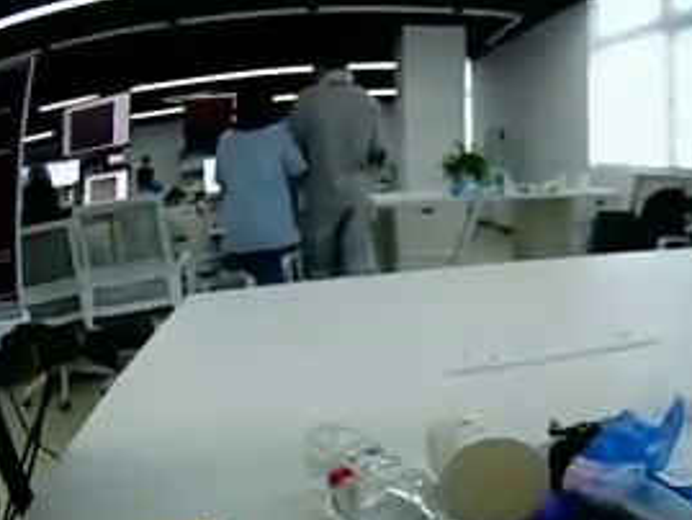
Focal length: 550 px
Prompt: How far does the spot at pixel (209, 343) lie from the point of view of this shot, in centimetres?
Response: Approximately 83.7 cm.

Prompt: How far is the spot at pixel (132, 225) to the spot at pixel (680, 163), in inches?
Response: Approximately 136.4 in.

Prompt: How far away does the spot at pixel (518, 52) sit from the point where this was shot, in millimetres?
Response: Approximately 5747 mm.

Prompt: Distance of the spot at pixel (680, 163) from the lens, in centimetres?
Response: Approximately 325.8 cm.

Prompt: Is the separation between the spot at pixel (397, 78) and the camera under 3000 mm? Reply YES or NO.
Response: NO.

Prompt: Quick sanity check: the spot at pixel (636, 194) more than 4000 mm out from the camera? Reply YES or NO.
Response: NO.

